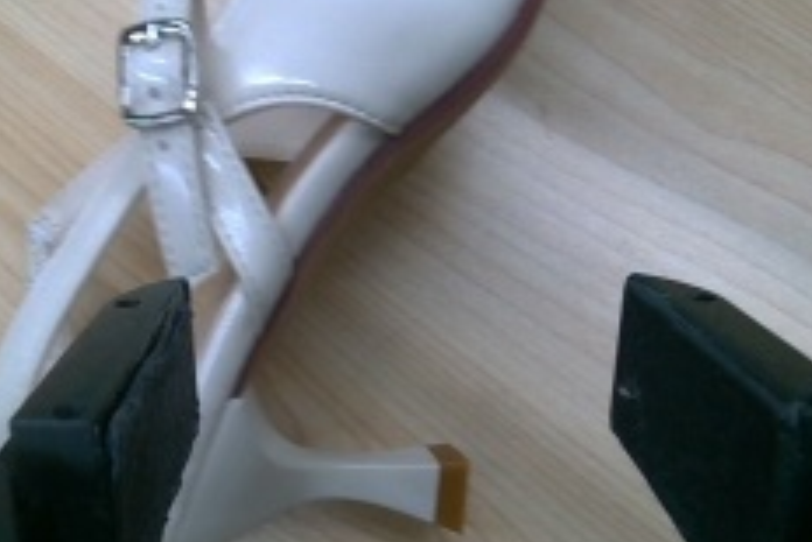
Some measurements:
> Which word wrongly describes where the buckle is relative to the sandal, left or right?
Right
> Which way should I push the sandal to get it farther from the buckle: left or right, from the camera's view?
Right
